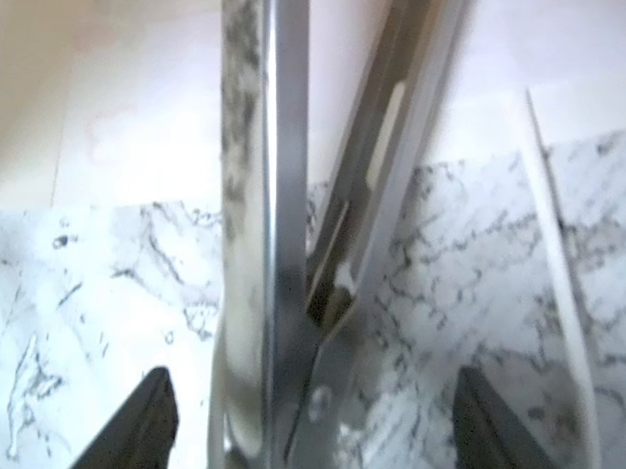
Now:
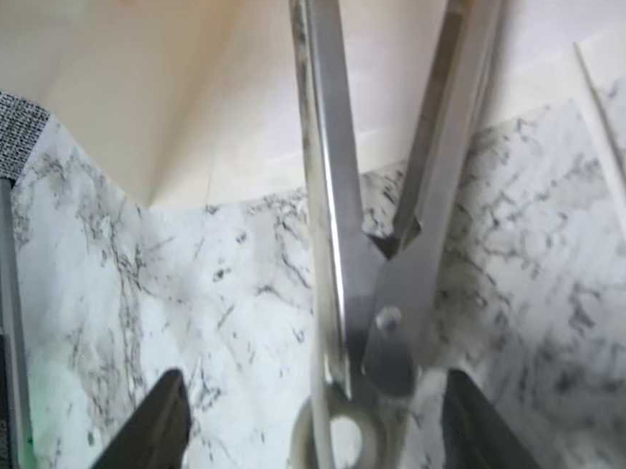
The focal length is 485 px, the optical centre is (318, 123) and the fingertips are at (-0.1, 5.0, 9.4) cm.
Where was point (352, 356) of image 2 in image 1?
[276, 433]
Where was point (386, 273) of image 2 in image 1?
[321, 350]
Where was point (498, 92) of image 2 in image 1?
[441, 123]
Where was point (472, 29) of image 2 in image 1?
[430, 49]
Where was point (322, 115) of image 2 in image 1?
[272, 178]
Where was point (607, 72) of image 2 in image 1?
[556, 132]
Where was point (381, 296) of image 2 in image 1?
[315, 374]
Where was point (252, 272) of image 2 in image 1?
[108, 248]
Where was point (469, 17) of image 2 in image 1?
[422, 28]
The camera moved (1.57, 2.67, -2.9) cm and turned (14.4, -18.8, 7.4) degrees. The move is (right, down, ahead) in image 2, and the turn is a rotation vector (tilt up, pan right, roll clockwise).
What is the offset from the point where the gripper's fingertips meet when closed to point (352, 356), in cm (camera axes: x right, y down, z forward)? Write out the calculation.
Match in image 1: (276, 433)
Lens distortion: small
With the camera's turn undone = (276, 433) rotated by (-14.4, 18.8, -7.4) degrees = (510, 657)
Shift in y = 657 − 356 = 301 px
Pixels from centre = 657 − 123 = 534 px
Depth = (focal length × move down − pixels from centre × move ahead) / shift = (485 × 2.67 − 534 × (-2.9)) / 301 = (1294.95 − (-1548.6)) / 301 = 2843.55 / 301 = 9.4 cm
Right of the camera ≈ 0.7 cm
Down from the camera ≈ 4.3 cm
Offset = (right, down, depth) − fingertips = (0.7, 4.3, 9.4) − (-0.1, 5.0, 9.4) = (0.8, -0.7, 0.0) cm
Would closing now pinch that exact spot? yes
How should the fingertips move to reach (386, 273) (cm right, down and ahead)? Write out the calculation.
Match in image 1: (321, 350)
Lens distortion: small
With the camera's turn undone = (321, 350) rotated by (-14.4, 18.8, -7.4) degrees = (551, 535)
Shift in y = 535 − 273 = 262 px
Pixels from centre = 535 − 123 = 412 px
Depth = (focal length × move down − pixels from centre × move ahead) / shift = (485 × 2.67 − 412 × (-2.9)) / 262 = (1294.95 − (-1194.8)) / 262 = 2489.75 / 262 = 9.5 cm
Right of the camera = (x − centre x) × depth / focal length = (386 − 318) × 9.5 / 485 = 1.3 cm
Down from the camera = (y − centre y) × depth / focal length = (273 − 123) × 9.5 / 485 = 2.9 cm
Offset = (right, down, depth) − fingertips = (1.3, 2.9, 9.5) − (-0.1, 5.0, 9.4) = (1.4, -2.1, 0.1) cm
Would closing now pinch that exact spot? no
